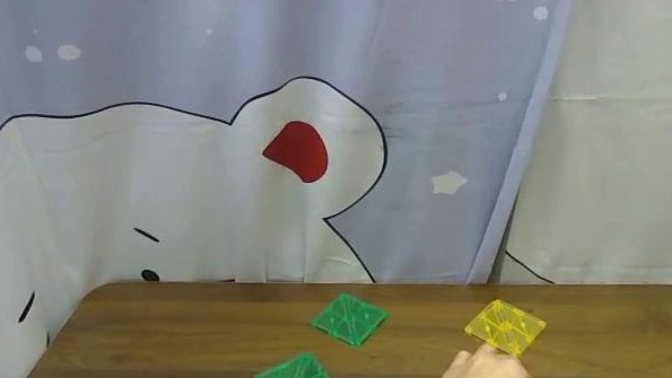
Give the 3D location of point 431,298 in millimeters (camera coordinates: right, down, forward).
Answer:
(134, 168, 788)

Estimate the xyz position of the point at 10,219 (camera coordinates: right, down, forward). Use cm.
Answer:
(-39.4, 4.0, 67.7)

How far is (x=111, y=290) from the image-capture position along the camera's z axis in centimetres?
85.3

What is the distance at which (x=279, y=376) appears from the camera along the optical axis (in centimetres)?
66.9

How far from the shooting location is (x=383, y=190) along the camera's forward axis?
728mm

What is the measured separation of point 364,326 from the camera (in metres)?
0.742

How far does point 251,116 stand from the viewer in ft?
2.256

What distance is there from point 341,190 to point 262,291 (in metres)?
0.220

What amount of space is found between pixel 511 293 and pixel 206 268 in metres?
0.444

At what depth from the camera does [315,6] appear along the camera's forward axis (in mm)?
591

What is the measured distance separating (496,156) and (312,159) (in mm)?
232

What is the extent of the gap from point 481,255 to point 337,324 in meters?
0.222

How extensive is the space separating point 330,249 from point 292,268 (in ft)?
0.241

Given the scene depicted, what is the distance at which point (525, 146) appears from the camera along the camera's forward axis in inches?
25.69

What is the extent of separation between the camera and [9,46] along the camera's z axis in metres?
0.626

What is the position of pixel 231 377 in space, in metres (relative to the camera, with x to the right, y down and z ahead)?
(-0.124, 0.246, 0.678)

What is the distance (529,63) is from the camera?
0.642m
